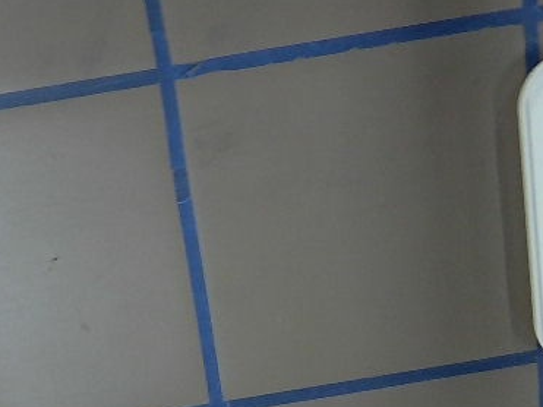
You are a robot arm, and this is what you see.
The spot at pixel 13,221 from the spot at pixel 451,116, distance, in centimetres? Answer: 30.0 cm.
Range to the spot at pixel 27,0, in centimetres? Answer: 41.4 cm.
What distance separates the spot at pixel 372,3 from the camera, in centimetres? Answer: 44.2 cm.
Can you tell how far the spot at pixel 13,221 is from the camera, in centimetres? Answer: 44.2 cm.
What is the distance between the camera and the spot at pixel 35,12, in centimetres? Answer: 41.6 cm.
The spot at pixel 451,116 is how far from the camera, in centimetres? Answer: 46.5 cm.
